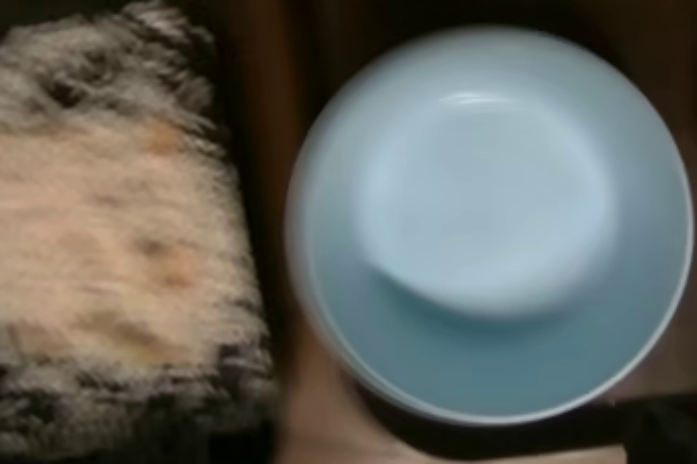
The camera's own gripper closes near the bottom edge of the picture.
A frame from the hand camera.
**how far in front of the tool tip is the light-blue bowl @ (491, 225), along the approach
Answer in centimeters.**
Something like 14.0 cm.

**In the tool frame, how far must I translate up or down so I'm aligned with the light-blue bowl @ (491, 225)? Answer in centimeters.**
Move the gripper 3.9 cm down.

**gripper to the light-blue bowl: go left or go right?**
Right, as far as I can tell.

